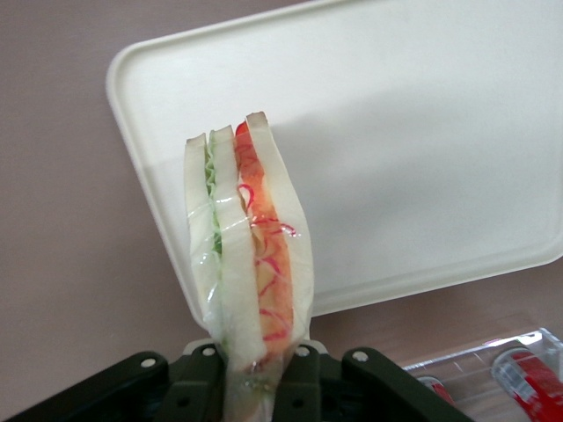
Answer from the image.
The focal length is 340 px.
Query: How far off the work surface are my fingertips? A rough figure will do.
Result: 15 cm.
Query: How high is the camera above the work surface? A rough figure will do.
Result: 29 cm.
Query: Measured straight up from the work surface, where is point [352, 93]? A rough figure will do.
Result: 0 cm.
